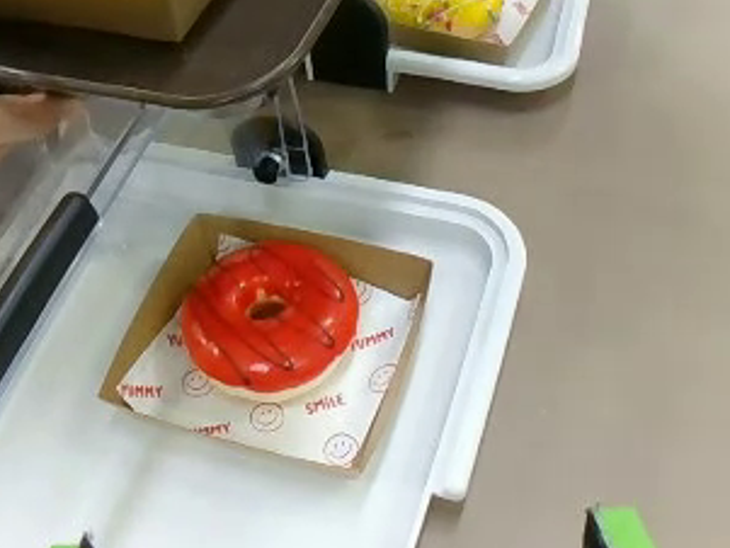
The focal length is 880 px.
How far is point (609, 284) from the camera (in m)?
0.490
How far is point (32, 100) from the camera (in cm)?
31.1
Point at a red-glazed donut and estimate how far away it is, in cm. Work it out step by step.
Pixel: (270, 318)
Edge pixels: (212, 378), (330, 260)
Size in the image = √((330 - 212)² + (378 - 260)²) = 167 px
True size ≈ 9.1 cm
Distance from the camera = focal length × true size / size in the image = 880 × 9.1 / 167 = 48.0 cm
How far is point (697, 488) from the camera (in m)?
0.412
